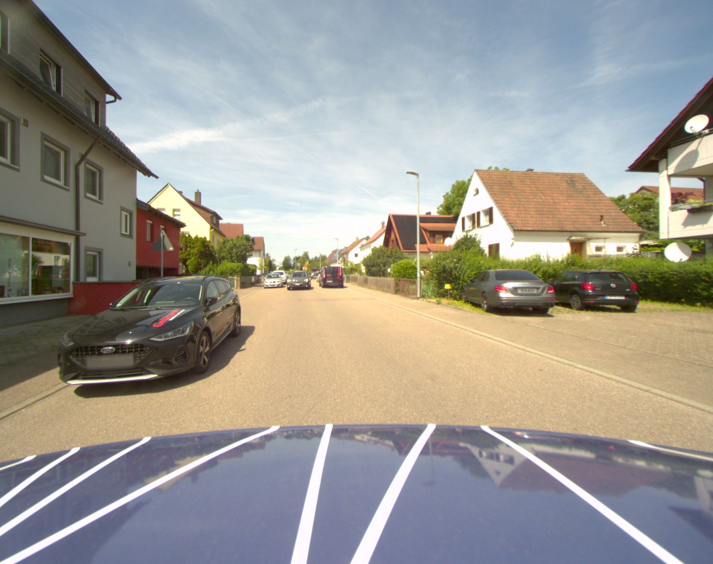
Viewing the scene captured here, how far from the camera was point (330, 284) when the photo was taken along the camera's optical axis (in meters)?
26.7

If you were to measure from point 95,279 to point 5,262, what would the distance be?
3990 millimetres

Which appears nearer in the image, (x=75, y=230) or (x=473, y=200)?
(x=75, y=230)

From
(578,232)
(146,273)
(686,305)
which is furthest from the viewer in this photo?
(578,232)

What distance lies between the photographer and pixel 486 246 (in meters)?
23.5

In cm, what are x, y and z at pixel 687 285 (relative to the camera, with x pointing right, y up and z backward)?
(1261, -12, -1293)

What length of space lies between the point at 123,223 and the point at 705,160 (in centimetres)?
2451

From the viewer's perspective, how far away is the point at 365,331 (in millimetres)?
8387

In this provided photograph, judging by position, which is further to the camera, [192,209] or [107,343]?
[192,209]

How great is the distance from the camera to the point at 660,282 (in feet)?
45.7

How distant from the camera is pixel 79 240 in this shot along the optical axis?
9.86m

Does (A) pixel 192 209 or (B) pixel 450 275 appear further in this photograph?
(A) pixel 192 209

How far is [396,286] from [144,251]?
1444 cm

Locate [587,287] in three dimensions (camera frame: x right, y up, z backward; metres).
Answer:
(7.80, -0.17, -11.16)

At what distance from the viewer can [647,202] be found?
3069 centimetres

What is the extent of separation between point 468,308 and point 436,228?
99.2ft

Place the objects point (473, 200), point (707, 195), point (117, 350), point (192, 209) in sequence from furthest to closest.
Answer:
point (192, 209), point (473, 200), point (707, 195), point (117, 350)

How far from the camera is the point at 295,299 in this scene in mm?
17511

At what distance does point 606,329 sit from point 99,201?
17441mm

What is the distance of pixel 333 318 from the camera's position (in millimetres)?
10476

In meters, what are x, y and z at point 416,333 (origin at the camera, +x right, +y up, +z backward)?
(1.50, -1.35, -8.18)

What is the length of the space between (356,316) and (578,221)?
63.1 ft

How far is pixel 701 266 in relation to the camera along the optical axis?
12.6 m
